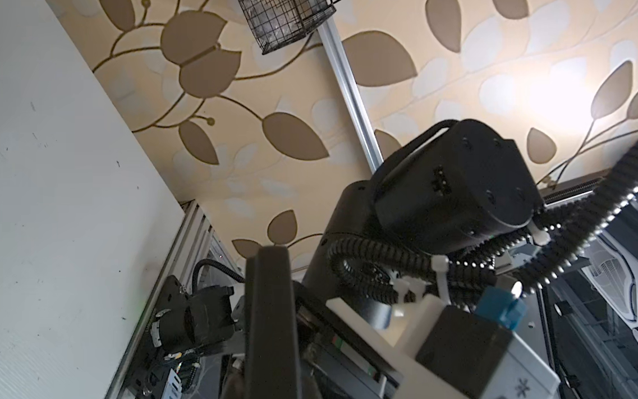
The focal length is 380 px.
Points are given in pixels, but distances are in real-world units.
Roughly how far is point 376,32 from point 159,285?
0.561m

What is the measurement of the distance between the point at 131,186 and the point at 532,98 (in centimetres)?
75.1

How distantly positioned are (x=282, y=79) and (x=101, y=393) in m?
0.554

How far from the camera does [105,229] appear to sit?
0.537 meters

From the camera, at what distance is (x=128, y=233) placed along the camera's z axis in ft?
1.920

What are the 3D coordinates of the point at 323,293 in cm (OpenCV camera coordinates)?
(0.1, 5.0, 22.1)

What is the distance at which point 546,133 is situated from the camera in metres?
0.785

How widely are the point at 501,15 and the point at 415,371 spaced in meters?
0.691

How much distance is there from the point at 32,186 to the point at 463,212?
1.645ft

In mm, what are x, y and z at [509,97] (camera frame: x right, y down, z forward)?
(348, -180, 745)

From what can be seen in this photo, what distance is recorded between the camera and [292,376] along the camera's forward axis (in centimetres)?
7.2

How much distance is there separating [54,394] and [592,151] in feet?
3.191

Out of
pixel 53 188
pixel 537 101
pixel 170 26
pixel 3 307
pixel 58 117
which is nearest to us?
pixel 3 307

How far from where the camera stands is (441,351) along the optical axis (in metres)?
0.138

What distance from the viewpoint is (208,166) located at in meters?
0.798

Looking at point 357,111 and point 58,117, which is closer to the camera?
point 58,117

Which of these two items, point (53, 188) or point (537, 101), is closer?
point (53, 188)

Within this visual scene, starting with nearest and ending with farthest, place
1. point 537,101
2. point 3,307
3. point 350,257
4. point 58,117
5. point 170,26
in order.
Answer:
1. point 350,257
2. point 3,307
3. point 58,117
4. point 170,26
5. point 537,101

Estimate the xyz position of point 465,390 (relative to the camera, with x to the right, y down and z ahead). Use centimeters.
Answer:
(4.3, 5.4, 12.4)

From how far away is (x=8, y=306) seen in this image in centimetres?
36.8

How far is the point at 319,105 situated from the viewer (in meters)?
0.735

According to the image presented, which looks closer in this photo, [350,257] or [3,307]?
[350,257]

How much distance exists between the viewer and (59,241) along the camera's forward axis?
1.480 ft
